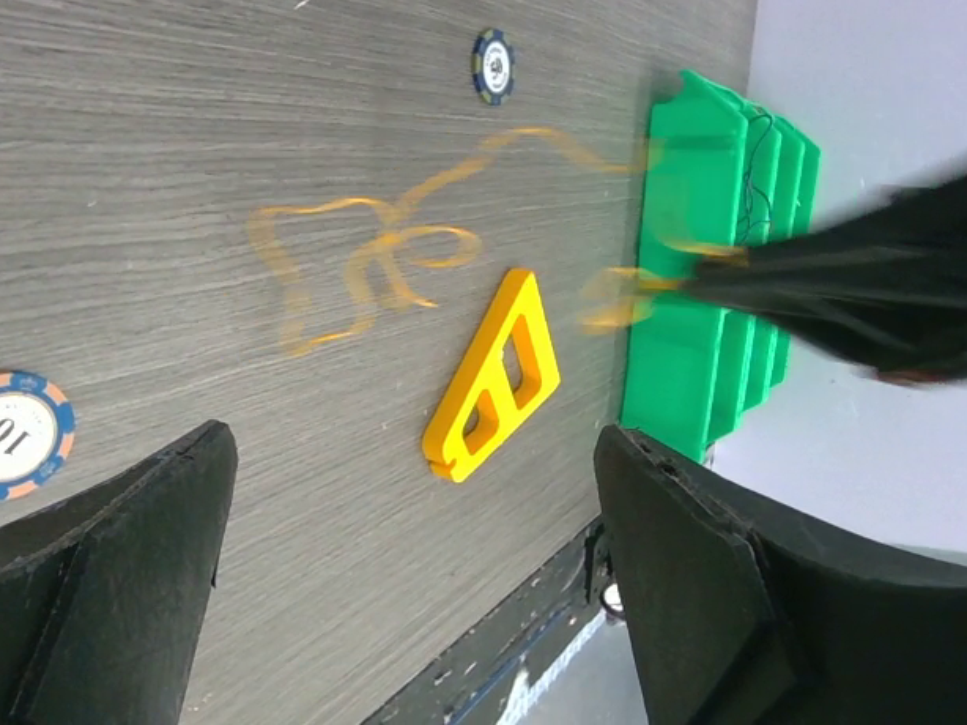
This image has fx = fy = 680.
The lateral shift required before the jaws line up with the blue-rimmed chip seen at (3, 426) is 12.9 cm left.
